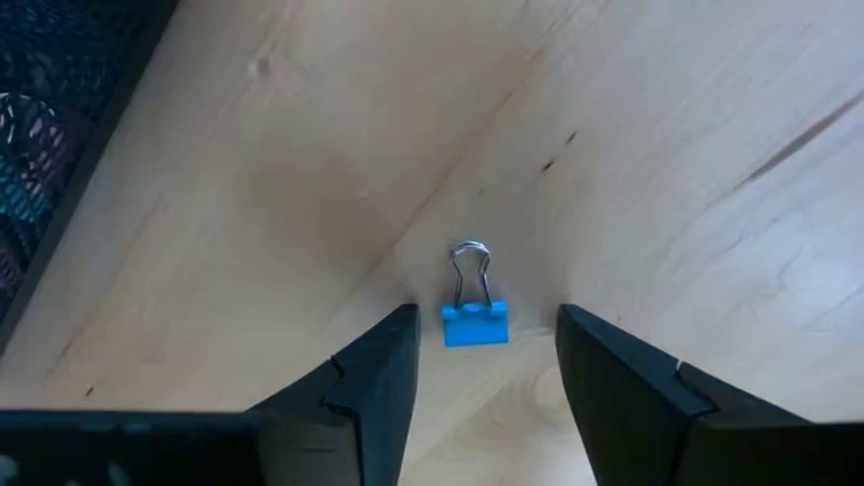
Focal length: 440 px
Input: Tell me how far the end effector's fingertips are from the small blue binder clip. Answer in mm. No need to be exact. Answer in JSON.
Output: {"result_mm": 5}
